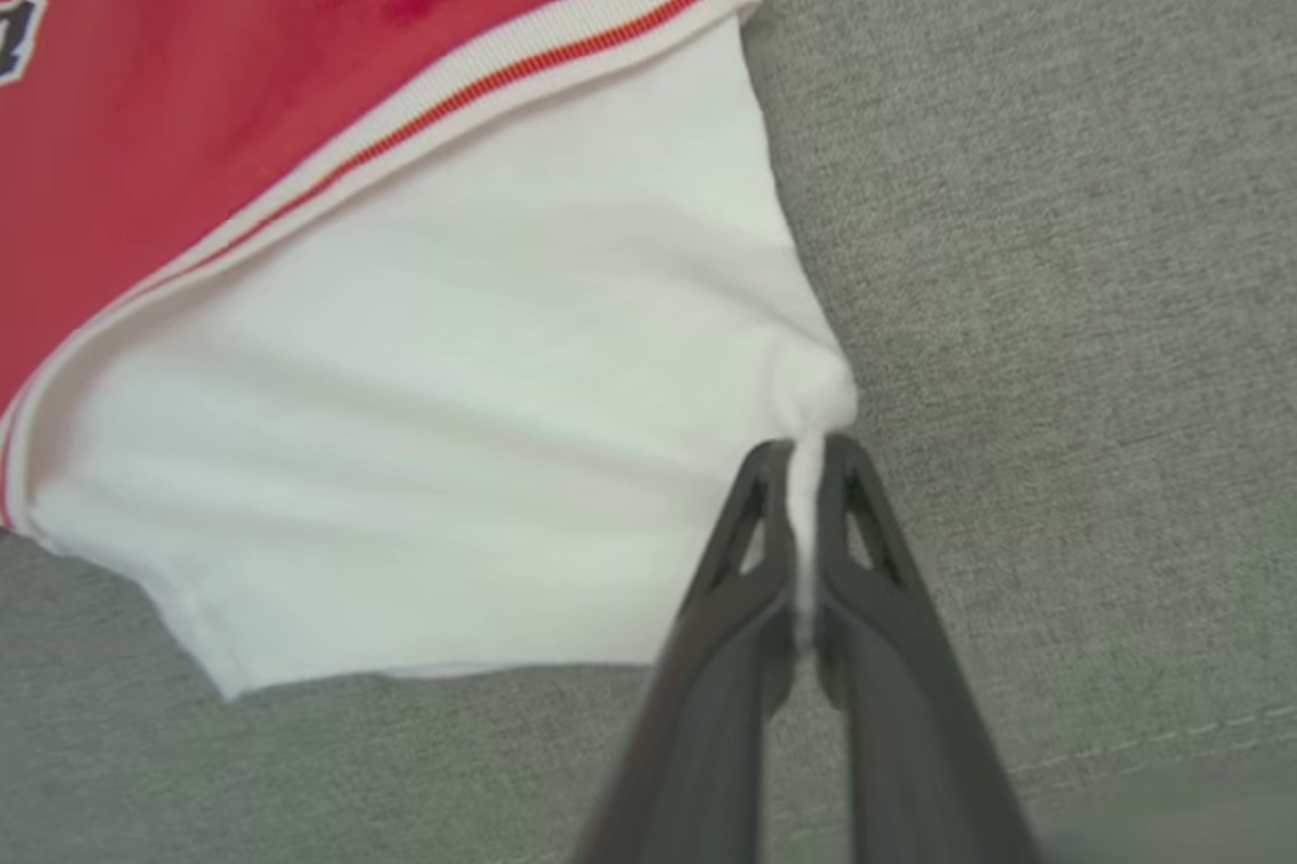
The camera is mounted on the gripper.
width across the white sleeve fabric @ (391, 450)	8.9cm
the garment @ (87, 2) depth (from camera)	15.9cm
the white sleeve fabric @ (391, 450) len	12.6cm
